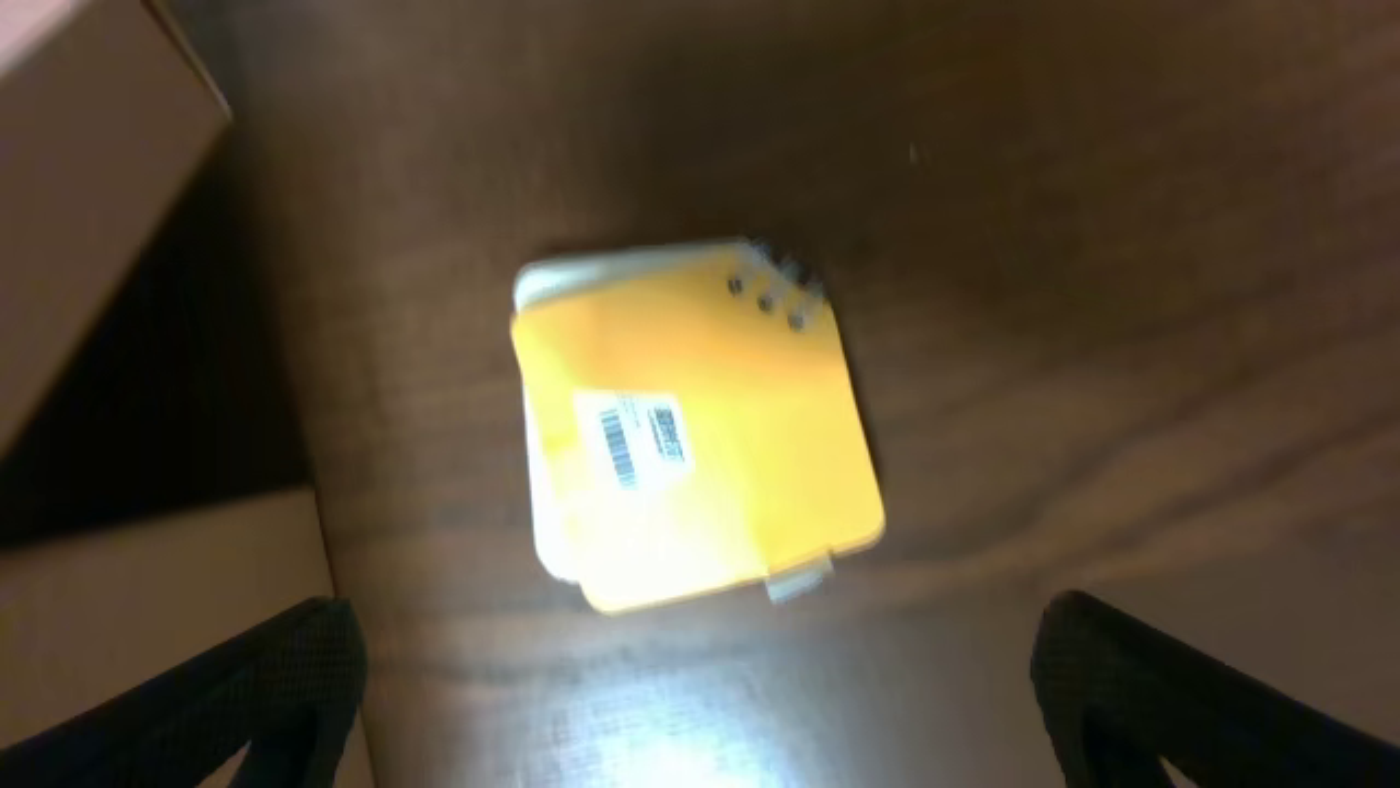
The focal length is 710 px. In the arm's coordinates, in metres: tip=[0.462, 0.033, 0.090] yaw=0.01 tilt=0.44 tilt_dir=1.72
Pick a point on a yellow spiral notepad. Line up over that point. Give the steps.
Yellow spiral notepad: at (703, 473)
Spot straight below the gripper: (716, 533)
Gap right in the picture: about -0.003 m
Gap up in the picture: about 0.015 m
Picture right, in the arm's axes = (cos(yaw), sin(yaw)) = (cos(0.01), sin(0.01)) = (1.000, 0.010)
Picture up, in the arm's axes = (-sin(yaw), cos(yaw)) = (-0.010, 1.000)
Move = gap right * picture right + gap up * picture up = -0.003 * (1.000, 0.010) + 0.015 * (-0.010, 1.000) = (-0.003, 0.015) m
Goal = tip + move = (0.462, 0.033) + (-0.003, 0.015) = (0.459, 0.048) m
Distance to move = sqrt((-0.003)^2 + 0.015^2) = 0.015 m
Lined up already (within 0.02 m)? 0.015 < 0.02, so yes
